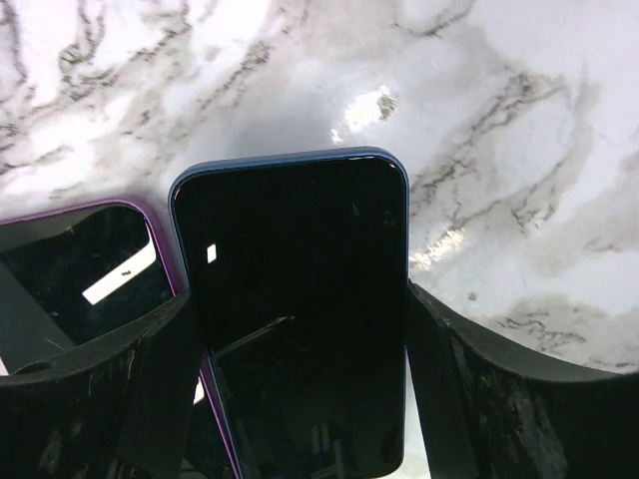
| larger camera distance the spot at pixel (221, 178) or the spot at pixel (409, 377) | spot at pixel (409, 377) |
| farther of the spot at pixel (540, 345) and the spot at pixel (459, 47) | spot at pixel (540, 345) |
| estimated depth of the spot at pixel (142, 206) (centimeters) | 14.0 |
